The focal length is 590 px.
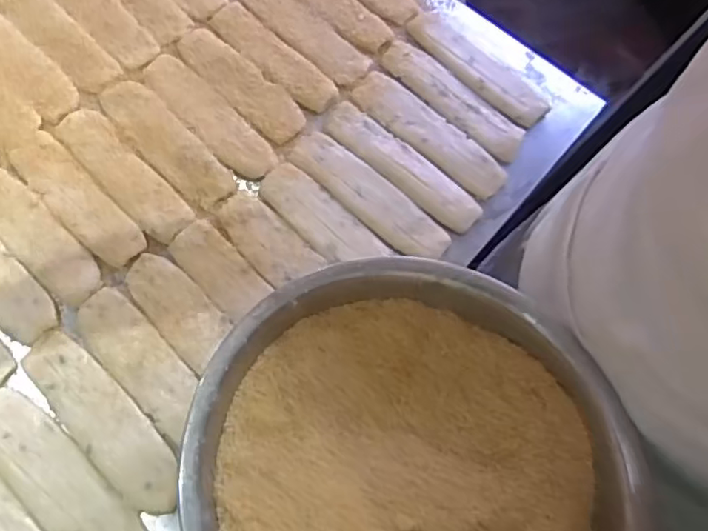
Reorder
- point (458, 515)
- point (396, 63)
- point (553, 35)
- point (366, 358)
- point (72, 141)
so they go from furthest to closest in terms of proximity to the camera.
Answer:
point (553, 35), point (396, 63), point (72, 141), point (366, 358), point (458, 515)

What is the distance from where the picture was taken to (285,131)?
0.660 metres

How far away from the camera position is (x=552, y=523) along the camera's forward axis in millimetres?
484

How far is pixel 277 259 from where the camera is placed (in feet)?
1.986

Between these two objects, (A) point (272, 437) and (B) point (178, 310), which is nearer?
(A) point (272, 437)

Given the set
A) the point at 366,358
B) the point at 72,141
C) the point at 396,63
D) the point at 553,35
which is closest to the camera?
the point at 366,358

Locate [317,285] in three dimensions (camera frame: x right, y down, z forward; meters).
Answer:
(-0.034, 0.016, 0.516)

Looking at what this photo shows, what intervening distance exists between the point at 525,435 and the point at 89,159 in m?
0.498

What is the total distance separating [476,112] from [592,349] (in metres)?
0.335

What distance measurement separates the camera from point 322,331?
535mm

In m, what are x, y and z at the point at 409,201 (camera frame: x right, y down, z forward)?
(0.057, -0.071, 0.651)

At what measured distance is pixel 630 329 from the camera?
0.436 meters

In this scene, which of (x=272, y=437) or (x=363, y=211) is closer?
(x=272, y=437)

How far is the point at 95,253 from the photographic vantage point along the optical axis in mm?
568

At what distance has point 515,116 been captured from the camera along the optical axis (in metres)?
0.721

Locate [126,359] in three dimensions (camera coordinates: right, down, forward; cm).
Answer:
(-21.3, 8.7, 53.7)

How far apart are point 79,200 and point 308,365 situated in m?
0.299

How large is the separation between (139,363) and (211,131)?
0.263 meters

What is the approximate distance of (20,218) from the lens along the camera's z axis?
0.562 metres

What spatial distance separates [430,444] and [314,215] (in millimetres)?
253

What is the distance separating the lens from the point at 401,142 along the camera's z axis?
0.675 meters

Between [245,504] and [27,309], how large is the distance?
0.281 metres
